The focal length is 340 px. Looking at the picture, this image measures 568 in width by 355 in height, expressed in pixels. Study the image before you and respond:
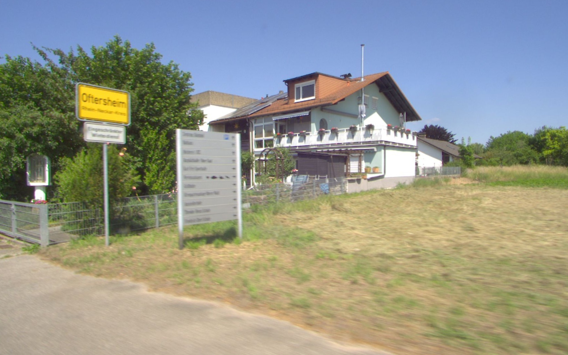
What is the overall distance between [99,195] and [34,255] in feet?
5.91

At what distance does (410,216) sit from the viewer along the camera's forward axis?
1090cm

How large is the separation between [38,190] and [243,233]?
7.01 metres

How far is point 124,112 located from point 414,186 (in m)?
18.7

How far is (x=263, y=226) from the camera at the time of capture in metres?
9.93

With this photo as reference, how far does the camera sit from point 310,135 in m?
24.9

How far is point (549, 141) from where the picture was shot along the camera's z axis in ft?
179

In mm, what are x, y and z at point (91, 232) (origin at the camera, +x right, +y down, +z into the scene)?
(-4569, 1254, 8156)

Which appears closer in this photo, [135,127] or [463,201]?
[135,127]

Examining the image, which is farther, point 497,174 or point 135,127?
point 497,174

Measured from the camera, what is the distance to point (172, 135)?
13.1 metres

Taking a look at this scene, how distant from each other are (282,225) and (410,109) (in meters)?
26.4

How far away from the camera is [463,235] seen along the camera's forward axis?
26.8ft

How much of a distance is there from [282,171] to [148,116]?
8.85 m

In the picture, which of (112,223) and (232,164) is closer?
(232,164)

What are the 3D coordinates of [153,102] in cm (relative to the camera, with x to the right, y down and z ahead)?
(-480, -265, 1263)

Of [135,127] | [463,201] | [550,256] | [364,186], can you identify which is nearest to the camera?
[550,256]

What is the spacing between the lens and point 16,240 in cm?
828

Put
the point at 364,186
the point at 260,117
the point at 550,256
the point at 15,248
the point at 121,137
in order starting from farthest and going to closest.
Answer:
the point at 260,117, the point at 364,186, the point at 15,248, the point at 121,137, the point at 550,256

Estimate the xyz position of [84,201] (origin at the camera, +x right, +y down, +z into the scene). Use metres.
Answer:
(-4.56, 0.54, 7.91)

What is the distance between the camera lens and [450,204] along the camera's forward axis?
568 inches

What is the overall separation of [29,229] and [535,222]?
1278 centimetres

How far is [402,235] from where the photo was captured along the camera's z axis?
27.7 ft
